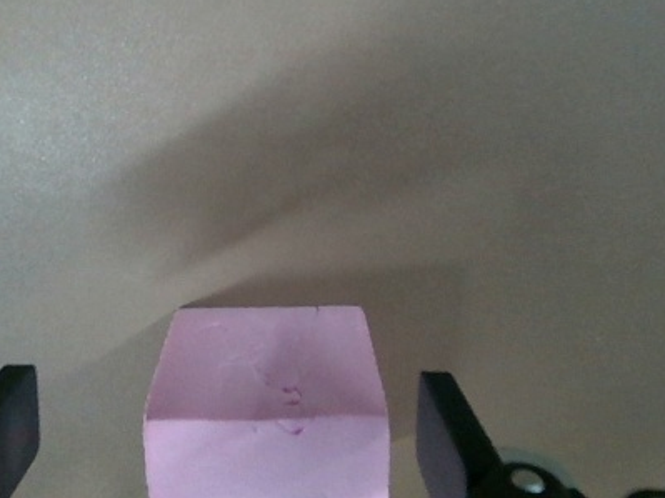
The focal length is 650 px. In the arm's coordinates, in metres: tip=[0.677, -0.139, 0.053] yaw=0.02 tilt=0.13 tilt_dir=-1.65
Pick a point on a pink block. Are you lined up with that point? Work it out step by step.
Pink block: pixel (267, 440)
Where the gripper would land: (233, 374)
Gap right in the image: about 0.009 m
Gap up in the image: about -0.010 m
Image right, in the arm's axes = (cos(yaw), sin(yaw)) = (cos(0.02), sin(0.02)) = (1.000, 0.020)
Image up, in the arm's axes = (-sin(yaw), cos(yaw)) = (-0.020, 1.000)
Move = gap right * image right + gap up * image up = 0.009 * (1.000, 0.020) + (-0.010) * (-0.020, 1.000) = (0.009, -0.010) m
Goal = tip + move = (0.677, -0.139) + (0.009, -0.010) = (0.686, -0.149) m
Distance to move = sqrt(0.009^2 + (-0.010)^2) = 0.013 m
Lined up (within 0.02 m)? 0.013 < 0.02, so yes
